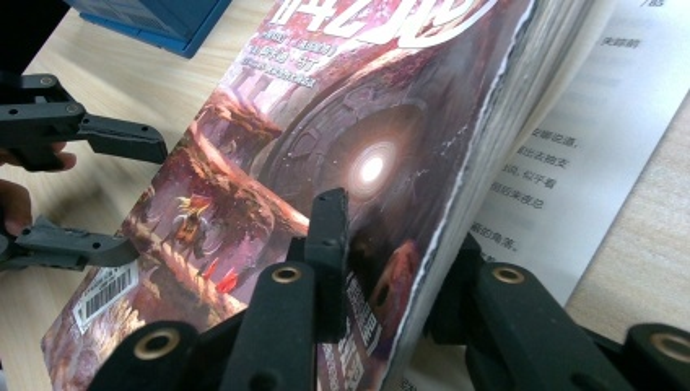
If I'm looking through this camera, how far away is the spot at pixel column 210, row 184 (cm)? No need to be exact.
17 cm
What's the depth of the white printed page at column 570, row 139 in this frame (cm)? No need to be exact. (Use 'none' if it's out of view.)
11 cm
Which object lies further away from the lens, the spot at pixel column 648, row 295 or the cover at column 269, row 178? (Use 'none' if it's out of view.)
the cover at column 269, row 178
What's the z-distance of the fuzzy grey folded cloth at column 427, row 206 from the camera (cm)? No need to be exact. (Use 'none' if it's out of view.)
none
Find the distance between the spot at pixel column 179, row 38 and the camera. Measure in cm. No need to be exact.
23 cm
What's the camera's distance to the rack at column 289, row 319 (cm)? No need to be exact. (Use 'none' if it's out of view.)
none
